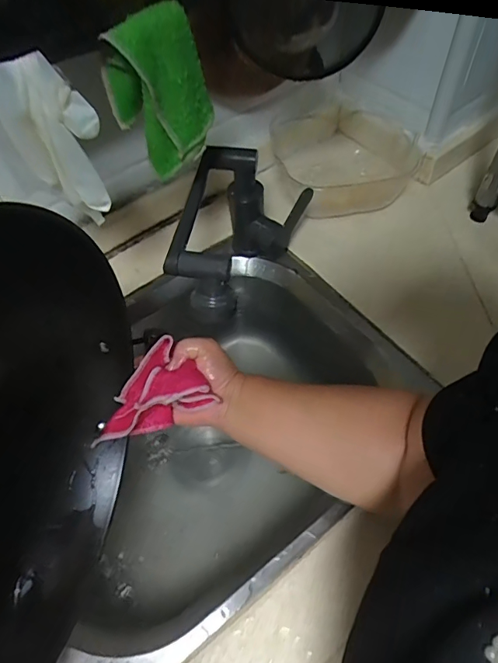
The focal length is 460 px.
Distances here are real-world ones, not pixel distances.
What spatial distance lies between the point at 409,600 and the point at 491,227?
59.8 cm

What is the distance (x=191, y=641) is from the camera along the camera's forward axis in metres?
0.417

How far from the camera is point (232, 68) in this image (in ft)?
2.113

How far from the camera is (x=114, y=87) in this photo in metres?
0.398

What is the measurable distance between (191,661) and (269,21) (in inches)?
26.99

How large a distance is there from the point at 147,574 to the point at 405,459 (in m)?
0.345

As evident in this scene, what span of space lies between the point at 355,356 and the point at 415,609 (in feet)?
1.208

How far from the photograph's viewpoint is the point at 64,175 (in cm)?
39.5

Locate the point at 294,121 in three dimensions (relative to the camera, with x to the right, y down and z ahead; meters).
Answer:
(0.072, -0.336, 0.726)

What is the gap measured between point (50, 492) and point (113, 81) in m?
0.376

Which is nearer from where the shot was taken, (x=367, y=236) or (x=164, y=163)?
(x=164, y=163)

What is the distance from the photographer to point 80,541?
432mm

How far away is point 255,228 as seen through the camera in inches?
24.97

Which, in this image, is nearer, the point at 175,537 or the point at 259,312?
the point at 175,537

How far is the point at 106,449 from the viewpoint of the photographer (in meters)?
0.469

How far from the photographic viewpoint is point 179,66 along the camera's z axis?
397 mm

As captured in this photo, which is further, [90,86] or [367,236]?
[367,236]

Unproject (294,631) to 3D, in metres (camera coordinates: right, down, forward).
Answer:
(0.041, 0.273, 0.419)

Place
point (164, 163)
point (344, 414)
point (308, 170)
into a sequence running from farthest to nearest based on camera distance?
point (308, 170) → point (164, 163) → point (344, 414)

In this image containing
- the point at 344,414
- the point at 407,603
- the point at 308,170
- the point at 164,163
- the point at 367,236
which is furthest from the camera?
the point at 308,170

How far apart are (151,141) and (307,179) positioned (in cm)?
39.3

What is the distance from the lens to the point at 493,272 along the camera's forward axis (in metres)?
0.641

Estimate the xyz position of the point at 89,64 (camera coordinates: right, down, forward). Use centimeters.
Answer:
(-13.7, -23.0, 39.1)
